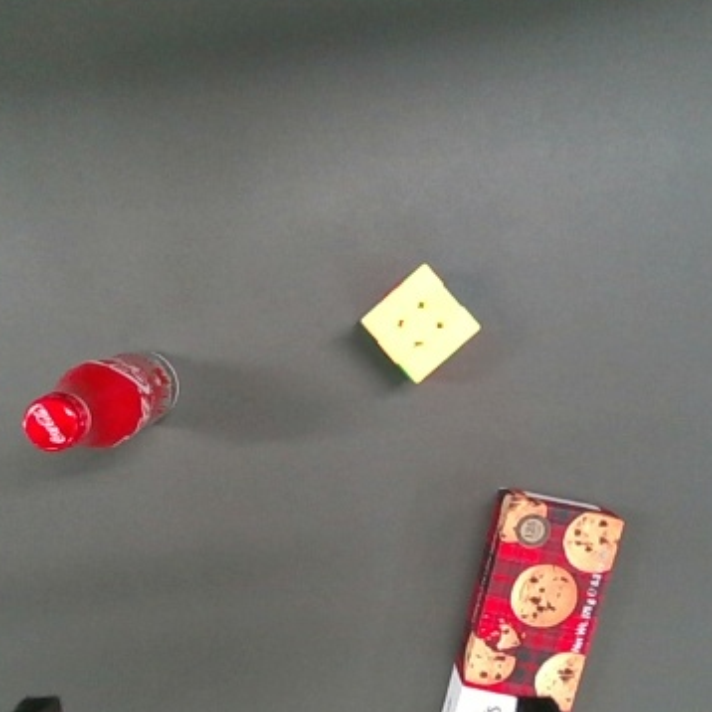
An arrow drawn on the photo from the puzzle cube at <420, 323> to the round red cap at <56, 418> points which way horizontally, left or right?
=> Left.
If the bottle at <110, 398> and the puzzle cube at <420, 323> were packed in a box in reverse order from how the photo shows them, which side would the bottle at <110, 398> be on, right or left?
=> Right.
